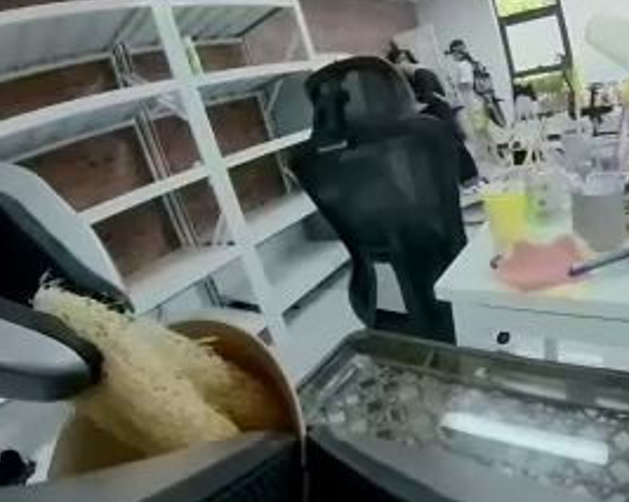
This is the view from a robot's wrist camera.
Report the depth value at the bowl at (234, 373). Give it in millimeters. Number only. 126
Of the two, the loofah at (142, 373) and the spot at pixel (404, 481), which is closest to the camera? spot at pixel (404, 481)
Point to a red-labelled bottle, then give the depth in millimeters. Not in frame
